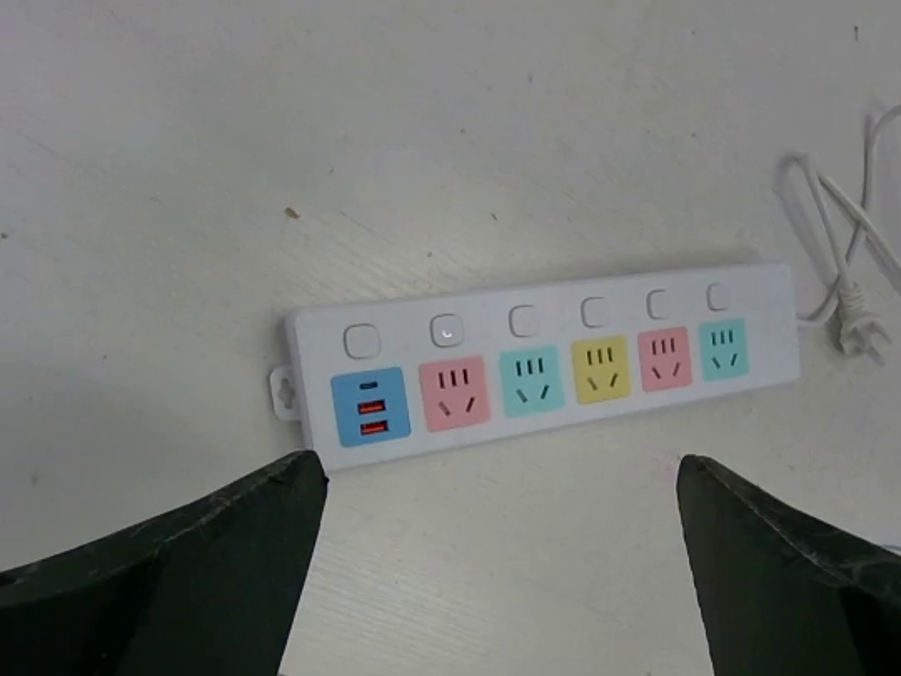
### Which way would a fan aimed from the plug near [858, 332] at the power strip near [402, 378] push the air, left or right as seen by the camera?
left

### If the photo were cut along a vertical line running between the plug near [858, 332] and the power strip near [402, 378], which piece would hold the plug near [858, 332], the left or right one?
right

